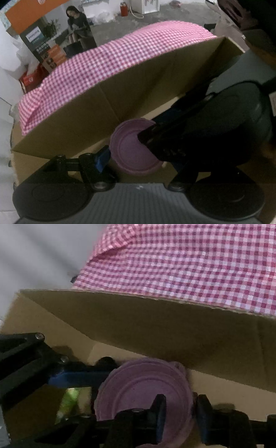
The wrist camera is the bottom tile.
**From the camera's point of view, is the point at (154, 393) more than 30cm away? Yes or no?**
no

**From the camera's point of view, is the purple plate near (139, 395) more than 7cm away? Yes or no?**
yes

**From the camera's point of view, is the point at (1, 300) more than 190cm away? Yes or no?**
no

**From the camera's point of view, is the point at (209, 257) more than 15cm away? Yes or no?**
yes

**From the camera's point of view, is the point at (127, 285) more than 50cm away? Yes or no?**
no

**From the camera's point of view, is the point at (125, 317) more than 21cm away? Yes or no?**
no

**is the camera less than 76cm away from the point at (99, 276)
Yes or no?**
yes

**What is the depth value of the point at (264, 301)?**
about 19cm

